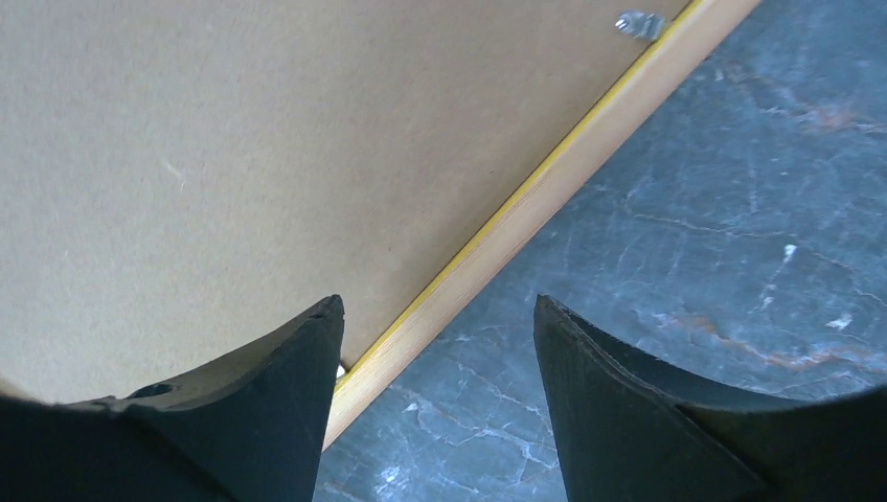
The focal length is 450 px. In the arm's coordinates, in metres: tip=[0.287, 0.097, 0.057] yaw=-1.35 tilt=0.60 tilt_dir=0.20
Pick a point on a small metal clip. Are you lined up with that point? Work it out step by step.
Small metal clip: at (641, 25)
Spot straight below the gripper: (436, 266)
Error right in the image ≈ 0.075 m
Error up in the image ≈ 0.092 m
Image right, in the arm's axes = (cos(yaw), sin(yaw)) = (cos(-1.35), sin(-1.35)) = (0.219, -0.976)
Image up, in the arm's axes = (-sin(yaw), cos(yaw)) = (0.976, 0.219)
Move = error right * image right + error up * image up = 0.075 * (0.219, -0.976) + 0.092 * (0.976, 0.219) = (0.106, -0.053) m
Target = tip + move = (0.287, 0.097) + (0.106, -0.053) = (0.393, 0.044) m
Length of the move = sqrt(0.106^2 + (-0.053)^2) = 0.119 m
Lined up (within 0.02 m)? 0.119 >= 0.02, so no
